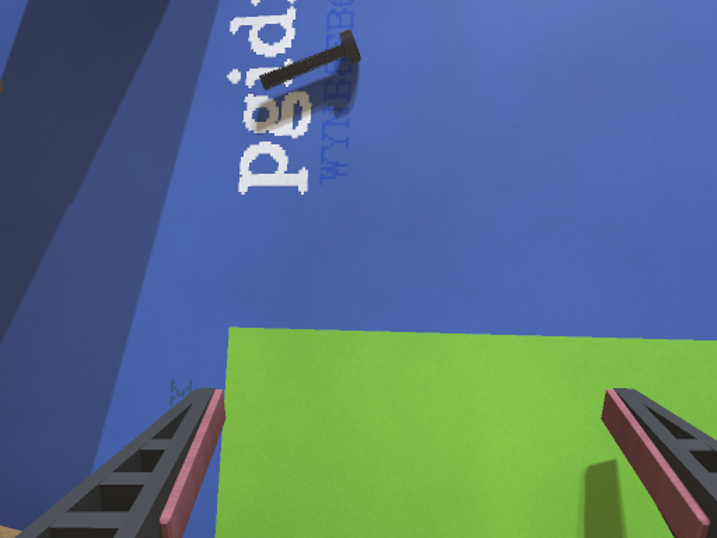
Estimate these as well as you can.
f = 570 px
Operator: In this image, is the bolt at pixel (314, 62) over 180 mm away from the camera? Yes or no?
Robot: No
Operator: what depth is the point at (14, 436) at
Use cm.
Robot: 13.9 cm
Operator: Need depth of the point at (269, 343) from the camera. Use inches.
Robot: 5.2 in
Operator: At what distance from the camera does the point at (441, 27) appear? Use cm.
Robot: 13.8 cm
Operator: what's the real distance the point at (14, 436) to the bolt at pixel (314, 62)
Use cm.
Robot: 11.5 cm
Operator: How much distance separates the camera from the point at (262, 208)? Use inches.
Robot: 5.4 in
